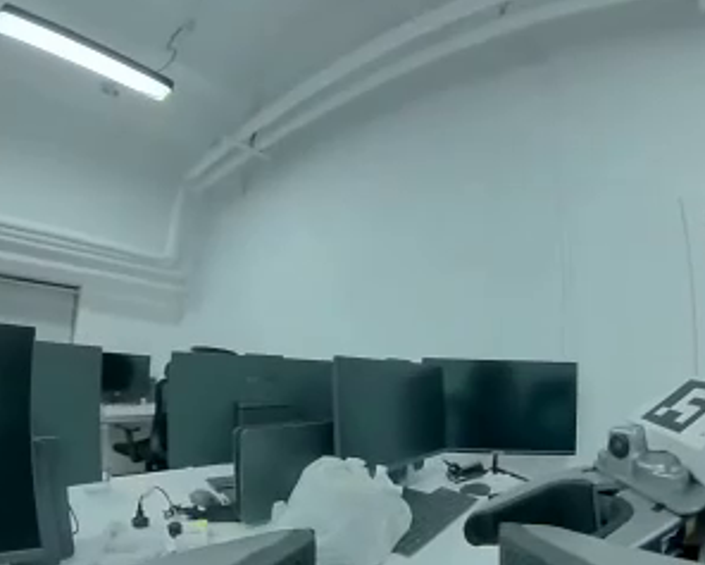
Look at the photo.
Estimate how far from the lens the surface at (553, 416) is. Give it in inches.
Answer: 44.6 inches, roughly.
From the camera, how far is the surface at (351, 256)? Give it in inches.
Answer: I'd estimate 88.1 inches.
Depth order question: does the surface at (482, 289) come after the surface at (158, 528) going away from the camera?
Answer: yes
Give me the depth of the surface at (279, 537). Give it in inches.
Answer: The depth is 3.8 inches.
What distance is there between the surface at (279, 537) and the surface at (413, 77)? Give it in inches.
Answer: It comes to 105.3 inches.
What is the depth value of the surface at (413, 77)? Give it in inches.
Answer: The camera is 90.7 inches from the surface at (413, 77).
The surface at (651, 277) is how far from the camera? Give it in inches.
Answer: The depth is 43.3 inches.
